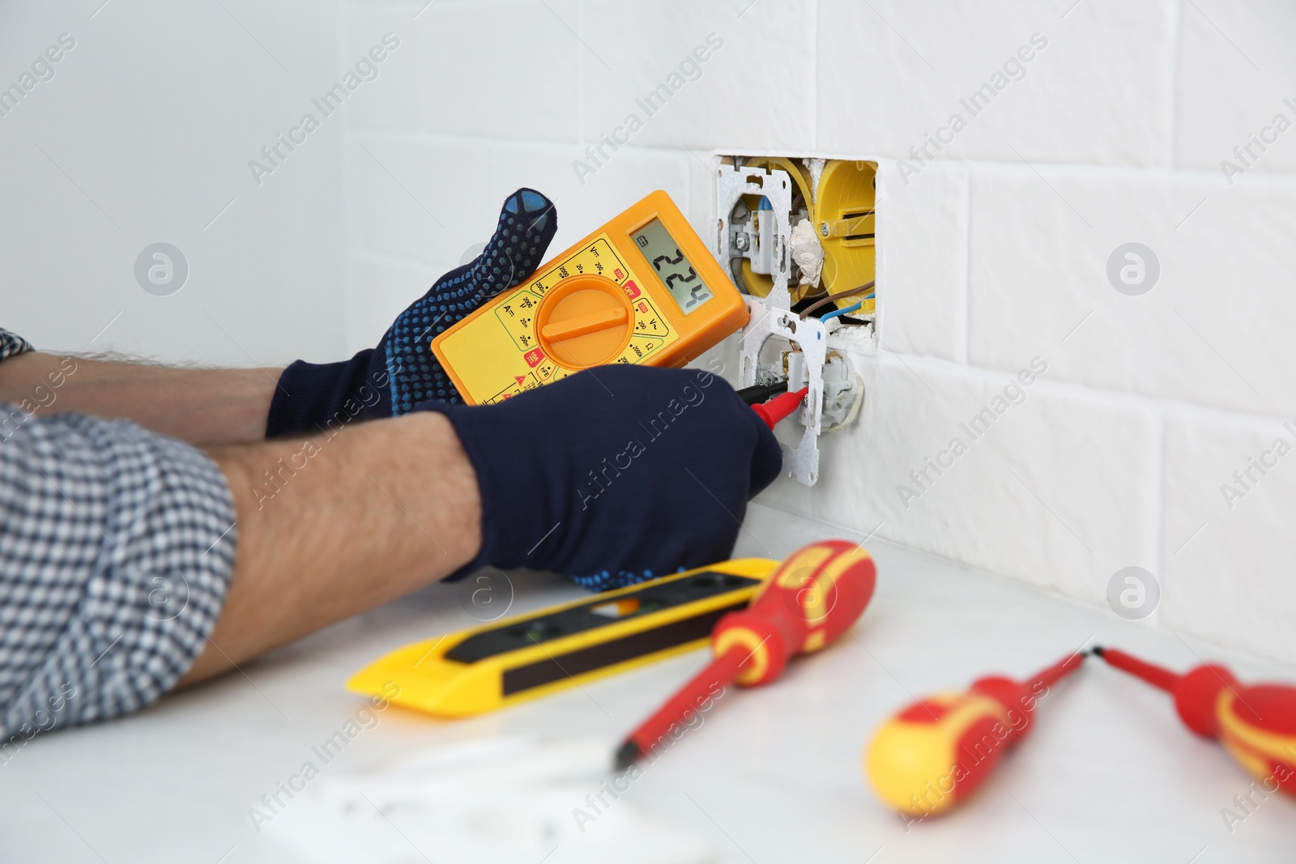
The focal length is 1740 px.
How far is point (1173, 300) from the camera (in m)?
0.664
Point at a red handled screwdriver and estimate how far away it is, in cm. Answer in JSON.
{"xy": [771, 632], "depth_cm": 61.7}
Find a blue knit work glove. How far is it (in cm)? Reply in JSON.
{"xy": [613, 473], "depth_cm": 69.2}
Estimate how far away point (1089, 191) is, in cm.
68.6
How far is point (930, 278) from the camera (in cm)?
75.5
